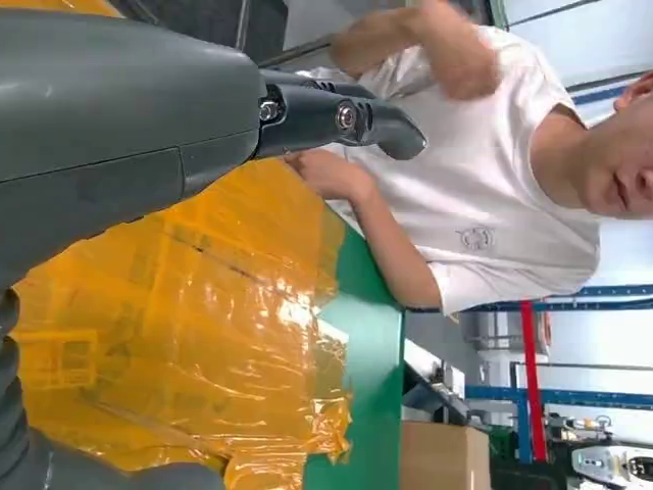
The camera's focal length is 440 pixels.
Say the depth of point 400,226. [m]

0.699 m

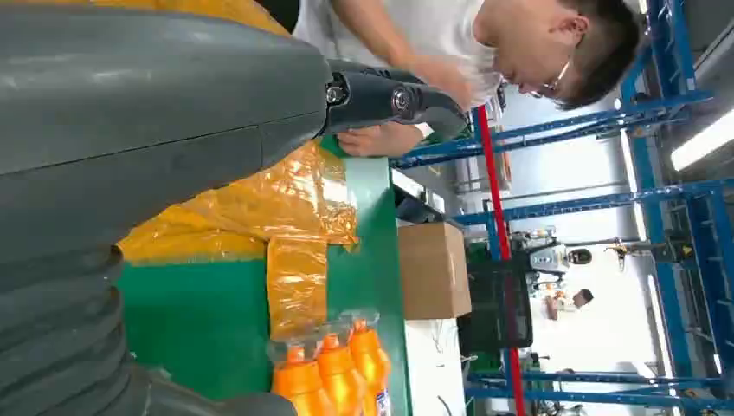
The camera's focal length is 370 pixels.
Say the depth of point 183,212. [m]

0.343 m

